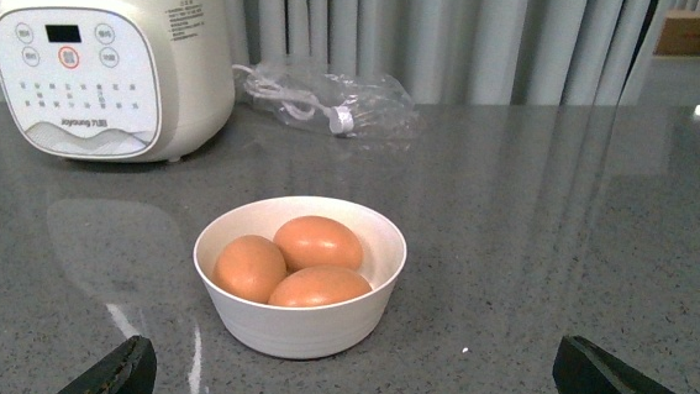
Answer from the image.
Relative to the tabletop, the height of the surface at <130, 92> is 3.4 inches.
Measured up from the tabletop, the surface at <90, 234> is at 0.0 inches.
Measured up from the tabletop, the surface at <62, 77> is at 3.9 inches.
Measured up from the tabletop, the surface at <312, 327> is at 1.3 inches.
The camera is 7.5 inches above the tabletop.
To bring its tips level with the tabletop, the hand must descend 4.8 inches.
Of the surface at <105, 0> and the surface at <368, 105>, the surface at <368, 105> is lower.
